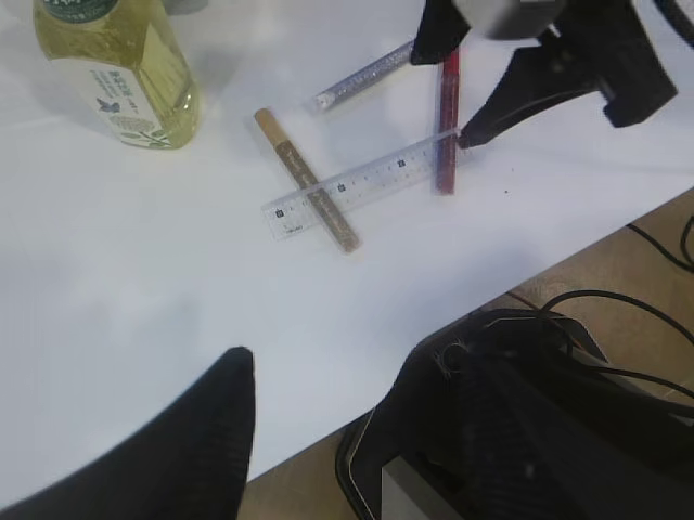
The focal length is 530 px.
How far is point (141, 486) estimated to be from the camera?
0.224 feet

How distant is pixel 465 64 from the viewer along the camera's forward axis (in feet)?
1.445

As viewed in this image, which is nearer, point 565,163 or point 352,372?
point 352,372

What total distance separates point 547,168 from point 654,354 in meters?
1.012

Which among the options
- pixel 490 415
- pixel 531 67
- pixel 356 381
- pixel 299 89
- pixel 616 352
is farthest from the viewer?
pixel 616 352

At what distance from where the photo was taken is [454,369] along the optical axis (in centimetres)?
98.1

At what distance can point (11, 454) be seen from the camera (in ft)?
1.174

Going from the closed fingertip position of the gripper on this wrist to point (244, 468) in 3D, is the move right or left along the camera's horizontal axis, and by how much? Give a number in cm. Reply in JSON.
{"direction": "left", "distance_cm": 2.3}

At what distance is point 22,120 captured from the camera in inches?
15.93

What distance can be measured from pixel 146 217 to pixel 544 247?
0.991 ft

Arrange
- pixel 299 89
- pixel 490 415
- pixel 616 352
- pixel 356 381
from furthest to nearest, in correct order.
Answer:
pixel 616 352 → pixel 299 89 → pixel 356 381 → pixel 490 415

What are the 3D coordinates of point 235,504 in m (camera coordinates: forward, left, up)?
(0.105, 0.022, -0.051)

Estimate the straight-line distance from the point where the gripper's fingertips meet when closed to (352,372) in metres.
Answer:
0.272

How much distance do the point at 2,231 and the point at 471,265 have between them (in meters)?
0.344

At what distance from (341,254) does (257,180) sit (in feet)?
0.281

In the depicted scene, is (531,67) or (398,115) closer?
(531,67)

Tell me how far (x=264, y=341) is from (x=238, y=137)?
15.8 centimetres

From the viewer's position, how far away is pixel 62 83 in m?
0.413

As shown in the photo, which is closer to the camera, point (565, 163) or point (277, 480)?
point (565, 163)

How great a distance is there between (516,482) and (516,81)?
0.834 feet

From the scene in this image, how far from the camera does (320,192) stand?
404 mm

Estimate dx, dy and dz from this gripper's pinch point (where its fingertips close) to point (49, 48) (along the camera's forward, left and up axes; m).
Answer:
(0.161, 0.158, 0.133)

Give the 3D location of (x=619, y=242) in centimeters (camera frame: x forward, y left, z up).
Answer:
(125.0, -63.1, -0.2)

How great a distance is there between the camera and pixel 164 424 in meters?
0.085

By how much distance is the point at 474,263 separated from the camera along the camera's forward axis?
16.04 inches

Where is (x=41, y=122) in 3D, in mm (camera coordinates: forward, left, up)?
(405, 230, 89)

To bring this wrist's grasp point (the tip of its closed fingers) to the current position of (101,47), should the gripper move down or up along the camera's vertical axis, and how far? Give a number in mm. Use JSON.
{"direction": "up", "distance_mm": 132}
